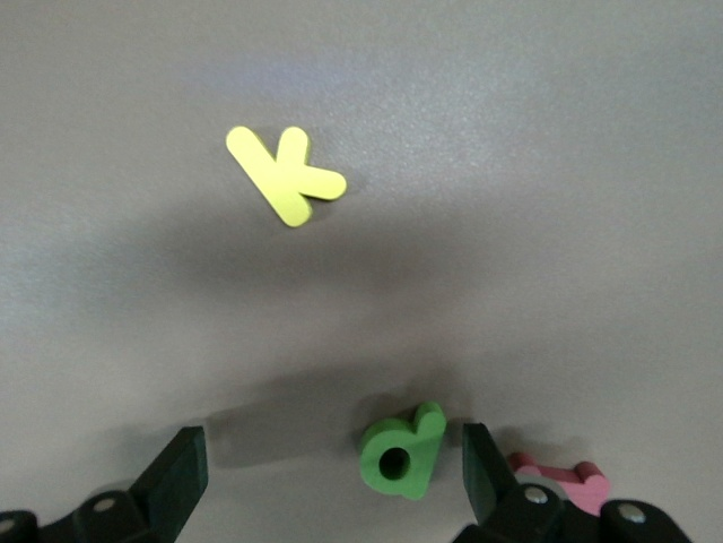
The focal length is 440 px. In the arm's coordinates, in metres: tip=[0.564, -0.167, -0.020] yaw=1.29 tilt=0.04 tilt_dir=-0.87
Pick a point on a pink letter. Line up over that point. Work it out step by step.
Pink letter: pixel (559, 481)
Where the gripper would land: (335, 432)
Error right in the image: about 0.076 m
Error up in the image: about -0.007 m
Image right, in the arm's axes = (cos(yaw), sin(yaw)) = (cos(1.29), sin(1.29)) = (0.277, 0.961)
Image up, in the arm's axes = (-sin(yaw), cos(yaw)) = (-0.961, 0.277)
Move = error right * image right + error up * image up = 0.076 * (0.277, 0.961) + (-0.007) * (-0.961, 0.277) = (0.028, 0.071) m
Goal = tip + move = (0.564, -0.167) + (0.028, 0.071) = (0.592, -0.096) m
Length of the move = sqrt(0.028^2 + 0.071^2) = 0.076 m
Already lined up (within 0.02 m)? 0.076 >= 0.02, so no
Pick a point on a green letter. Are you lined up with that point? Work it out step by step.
Green letter: pixel (403, 454)
Where the gripper would land: (335, 432)
Error right in the image: about 0.025 m
Error up in the image: about 0.000 m
Image right, in the arm's axes = (cos(yaw), sin(yaw)) = (cos(1.29), sin(1.29)) = (0.277, 0.961)
Image up, in the arm's axes = (-sin(yaw), cos(yaw)) = (-0.961, 0.277)
Move = error right * image right + error up * image up = 0.025 * (0.277, 0.961) + 0.000 * (-0.961, 0.277) = (0.007, 0.024) m
Goal = tip + move = (0.564, -0.167) + (0.007, 0.024) = (0.571, -0.143) m
Length of the move = sqrt(0.007^2 + 0.024^2) = 0.025 m
Lined up (within 0.02 m)? 0.025 >= 0.02, so no
